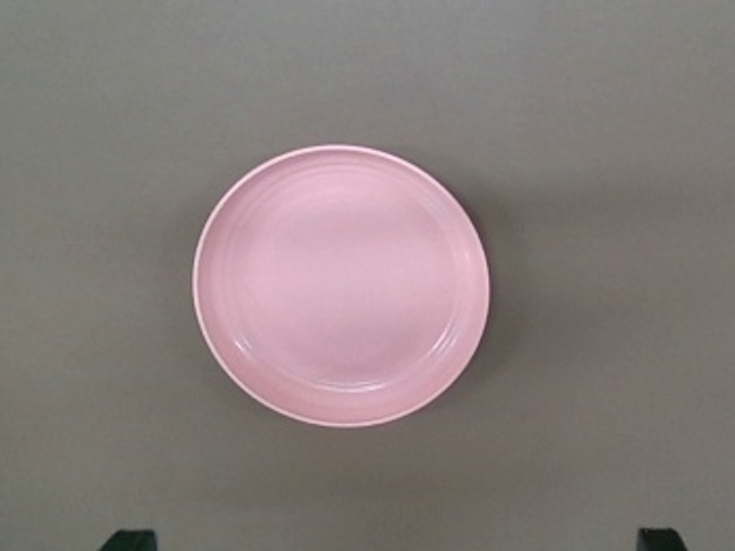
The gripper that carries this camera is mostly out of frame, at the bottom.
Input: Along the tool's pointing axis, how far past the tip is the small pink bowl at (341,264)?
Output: I'd say 39.3 cm.
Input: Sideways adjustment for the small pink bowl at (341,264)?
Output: 6.6 cm left, roughly.
